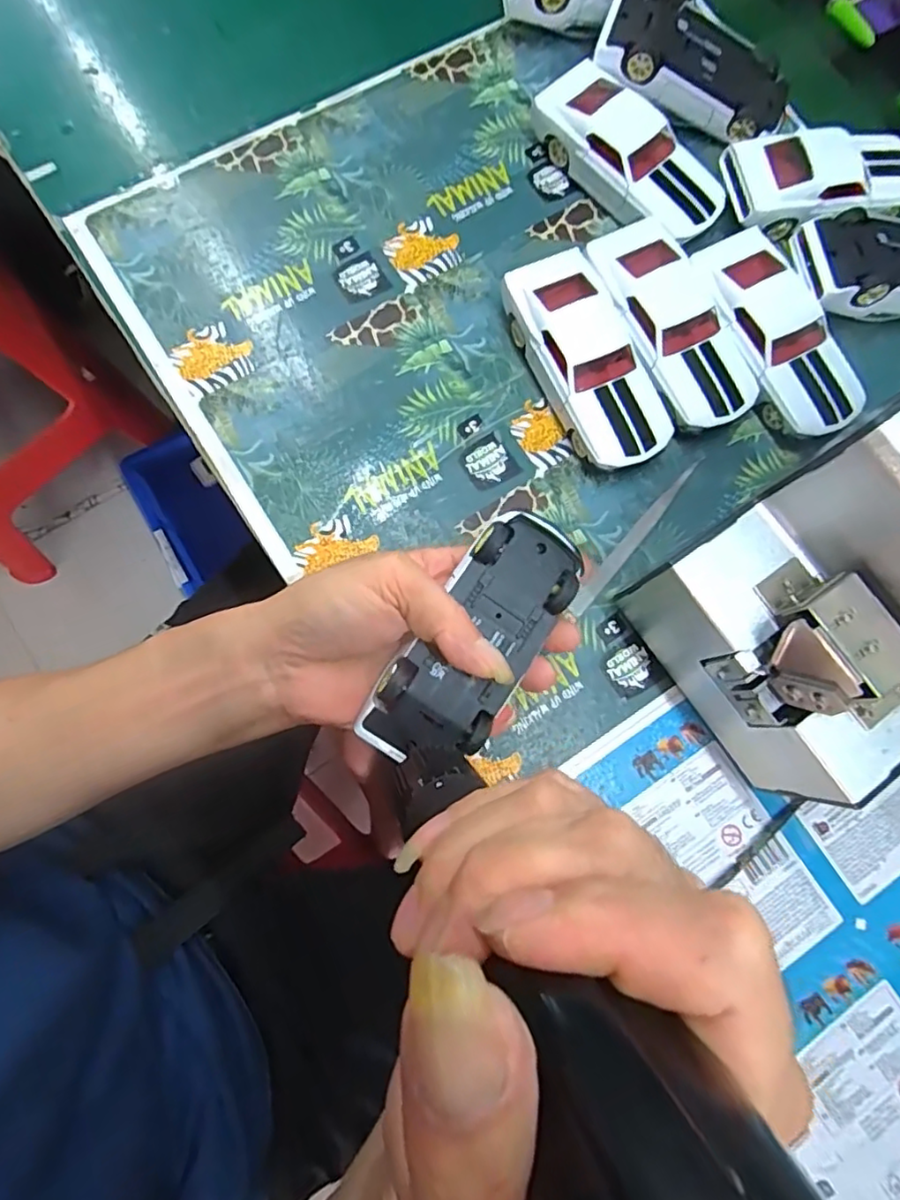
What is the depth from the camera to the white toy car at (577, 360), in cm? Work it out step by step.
Opposite edges: (531, 263), (642, 464)
Actual size parallel to the image plane ≈ 13.1 cm
Size in the image = √((642 − 531)² + (464 − 263)²) = 230 px
Focal length ≈ 610 px
Depth = focal length × actual size ÷ size in the image = 610 × 13.1 ÷ 230 = 34.7 cm
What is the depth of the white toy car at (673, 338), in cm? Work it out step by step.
Opposite edges: (623, 227), (728, 423)
Actual size parallel to the image plane ≈ 12.9 cm
Size in the image = √((728 − 623)² + (423 − 227)²) = 222 px
Depth = focal length × actual size ÷ size in the image = 610 × 12.9 ÷ 222 = 35.4 cm
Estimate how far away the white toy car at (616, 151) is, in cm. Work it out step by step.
Opposite edges: (549, 84), (710, 228)
Actual size parallel to the image plane ≈ 13.1 cm
Size in the image = √((710 − 549)² + (228 − 84)²) = 216 px
Depth = focal length × actual size ÷ size in the image = 610 × 13.1 ÷ 216 = 37.0 cm
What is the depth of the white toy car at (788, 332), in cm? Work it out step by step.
Opposite edges: (737, 232), (832, 434)
Actual size parallel to the image plane ≈ 12.9 cm
Size in the image = √((832 − 737)² + (434 − 232)²) = 223 px
Depth = focal length × actual size ÷ size in the image = 610 × 12.9 ÷ 223 = 35.3 cm
